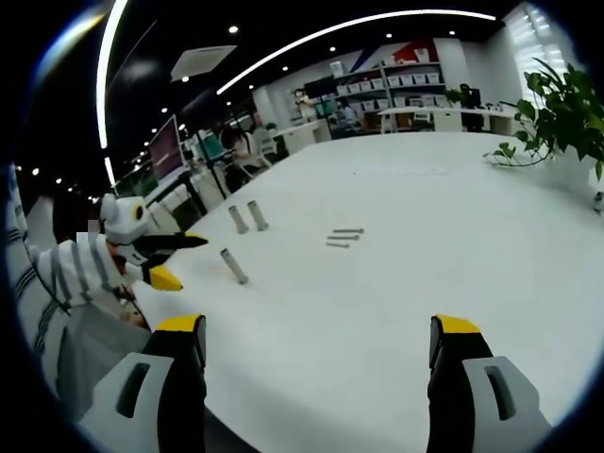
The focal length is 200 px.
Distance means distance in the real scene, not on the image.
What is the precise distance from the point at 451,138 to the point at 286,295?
89.9 centimetres

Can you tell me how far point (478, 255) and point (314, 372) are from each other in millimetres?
244

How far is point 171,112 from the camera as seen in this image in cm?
312.6

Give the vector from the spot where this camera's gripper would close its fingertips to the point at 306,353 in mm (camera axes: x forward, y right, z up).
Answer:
(52, -10, -63)

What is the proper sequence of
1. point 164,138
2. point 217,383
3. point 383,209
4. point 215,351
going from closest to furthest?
point 217,383
point 215,351
point 383,209
point 164,138

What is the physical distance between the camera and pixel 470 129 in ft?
7.476

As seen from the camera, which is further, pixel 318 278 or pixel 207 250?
pixel 207 250

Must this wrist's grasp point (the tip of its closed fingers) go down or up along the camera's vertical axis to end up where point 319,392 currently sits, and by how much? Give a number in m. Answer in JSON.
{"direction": "down", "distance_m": 0.085}

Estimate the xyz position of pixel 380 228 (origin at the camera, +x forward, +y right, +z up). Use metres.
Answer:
(0.308, 0.110, 0.003)

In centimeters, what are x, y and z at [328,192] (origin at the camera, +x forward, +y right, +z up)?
(48.0, 4.1, 9.2)

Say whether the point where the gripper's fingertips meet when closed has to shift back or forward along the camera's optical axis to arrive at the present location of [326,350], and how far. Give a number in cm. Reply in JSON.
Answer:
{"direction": "forward", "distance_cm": 4.9}

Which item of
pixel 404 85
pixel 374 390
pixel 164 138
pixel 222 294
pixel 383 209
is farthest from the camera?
pixel 404 85

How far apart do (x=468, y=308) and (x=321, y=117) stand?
4.210 m

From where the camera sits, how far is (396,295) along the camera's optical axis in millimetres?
202

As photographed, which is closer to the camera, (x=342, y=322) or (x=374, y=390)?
(x=374, y=390)

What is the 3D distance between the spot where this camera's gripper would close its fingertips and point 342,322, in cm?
8.6

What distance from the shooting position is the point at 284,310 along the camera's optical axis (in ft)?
0.766

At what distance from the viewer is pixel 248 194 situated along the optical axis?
67.1cm

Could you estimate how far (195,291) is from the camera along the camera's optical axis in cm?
31.0

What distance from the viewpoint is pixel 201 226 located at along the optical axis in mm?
574

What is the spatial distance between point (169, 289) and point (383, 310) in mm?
250

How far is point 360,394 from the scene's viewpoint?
12.7 cm

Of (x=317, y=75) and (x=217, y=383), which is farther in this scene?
(x=317, y=75)

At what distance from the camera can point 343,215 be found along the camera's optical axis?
0.373m

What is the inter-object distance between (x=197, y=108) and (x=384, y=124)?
2691mm

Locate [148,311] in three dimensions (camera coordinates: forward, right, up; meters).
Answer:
(0.289, -0.342, -0.170)

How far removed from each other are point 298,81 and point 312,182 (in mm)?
5744
